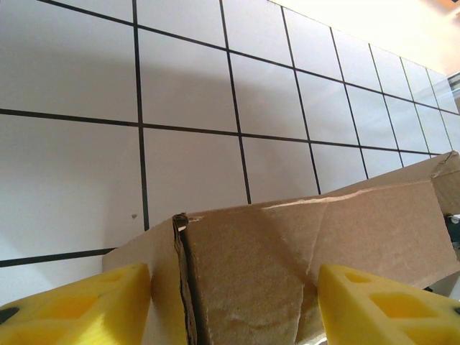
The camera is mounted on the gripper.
In the tool frame, what's the up-or-down component of the offset to the cardboard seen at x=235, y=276 from the tool axis? Up: 1.2 cm
